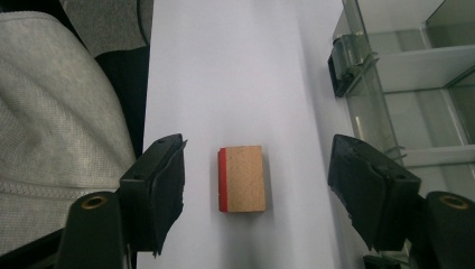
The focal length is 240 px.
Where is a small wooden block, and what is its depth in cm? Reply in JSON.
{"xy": [241, 178], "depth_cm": 13.1}
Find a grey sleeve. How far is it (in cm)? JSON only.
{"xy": [50, 129], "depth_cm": 18.2}
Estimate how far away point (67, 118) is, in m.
0.187
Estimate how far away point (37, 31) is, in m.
0.230
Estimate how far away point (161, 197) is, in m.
0.074
